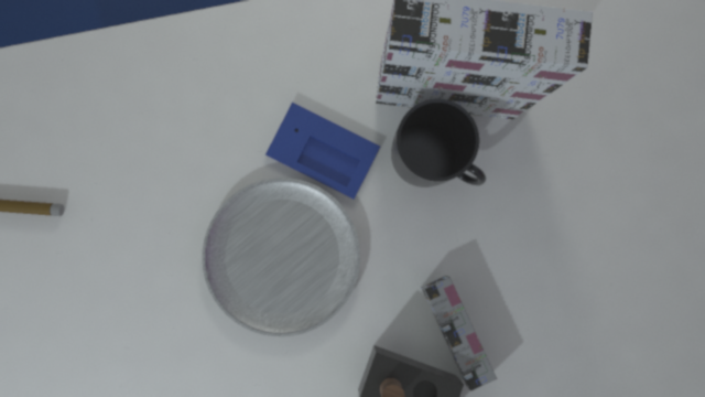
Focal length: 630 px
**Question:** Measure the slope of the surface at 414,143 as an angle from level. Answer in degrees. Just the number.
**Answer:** 0

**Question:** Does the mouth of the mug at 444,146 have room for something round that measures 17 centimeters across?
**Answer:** no

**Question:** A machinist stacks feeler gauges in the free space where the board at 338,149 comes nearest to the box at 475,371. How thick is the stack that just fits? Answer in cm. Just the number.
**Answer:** 14

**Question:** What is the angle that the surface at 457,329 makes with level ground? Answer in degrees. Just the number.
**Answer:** 0

